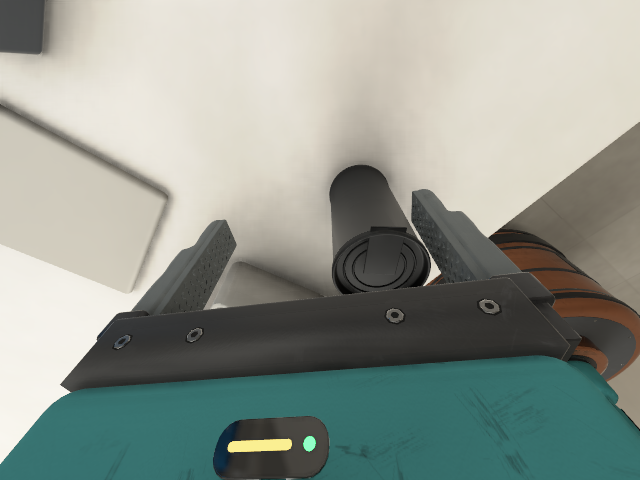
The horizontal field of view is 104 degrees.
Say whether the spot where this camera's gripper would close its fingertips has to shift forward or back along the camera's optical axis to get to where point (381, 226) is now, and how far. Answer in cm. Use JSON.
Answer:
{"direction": "back", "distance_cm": 5.7}

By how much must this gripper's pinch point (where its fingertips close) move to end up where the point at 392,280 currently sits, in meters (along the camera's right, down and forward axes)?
(0.034, 0.031, -0.039)

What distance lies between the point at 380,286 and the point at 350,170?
8.2 centimetres

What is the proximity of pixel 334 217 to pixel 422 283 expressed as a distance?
5.4 centimetres

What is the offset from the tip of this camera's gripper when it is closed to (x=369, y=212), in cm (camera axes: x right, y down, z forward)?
(2.3, 0.0, -4.2)

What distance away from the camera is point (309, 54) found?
0.13m

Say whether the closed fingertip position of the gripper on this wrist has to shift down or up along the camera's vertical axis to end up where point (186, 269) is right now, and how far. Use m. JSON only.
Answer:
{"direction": "down", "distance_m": 0.026}

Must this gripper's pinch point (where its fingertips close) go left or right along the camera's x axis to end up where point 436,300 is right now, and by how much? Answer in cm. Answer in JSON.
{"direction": "right", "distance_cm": 2.9}

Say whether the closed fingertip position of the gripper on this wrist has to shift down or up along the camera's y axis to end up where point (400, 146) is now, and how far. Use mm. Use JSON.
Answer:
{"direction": "up", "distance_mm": 47}

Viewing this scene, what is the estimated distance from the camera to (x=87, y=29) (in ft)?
0.42

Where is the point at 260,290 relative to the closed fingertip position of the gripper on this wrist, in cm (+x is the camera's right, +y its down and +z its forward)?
(-4.6, 5.2, 4.4)

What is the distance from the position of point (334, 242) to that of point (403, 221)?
0.105ft

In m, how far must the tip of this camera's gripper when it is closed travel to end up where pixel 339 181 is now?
0.03

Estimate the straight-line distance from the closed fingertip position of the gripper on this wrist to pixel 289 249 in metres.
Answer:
0.06

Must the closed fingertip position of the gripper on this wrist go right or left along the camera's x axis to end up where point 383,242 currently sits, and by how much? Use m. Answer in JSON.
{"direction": "right", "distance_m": 0.027}

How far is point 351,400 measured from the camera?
0.145 feet

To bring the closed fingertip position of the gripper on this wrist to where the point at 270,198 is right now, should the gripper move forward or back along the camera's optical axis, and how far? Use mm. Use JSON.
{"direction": "forward", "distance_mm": 27}

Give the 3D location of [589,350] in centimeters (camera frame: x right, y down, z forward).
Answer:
(71.3, 29.2, 65.8)

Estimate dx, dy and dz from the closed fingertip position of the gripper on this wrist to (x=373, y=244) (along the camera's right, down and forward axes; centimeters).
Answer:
(2.3, 1.4, -5.3)

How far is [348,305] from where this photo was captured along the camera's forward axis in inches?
2.49
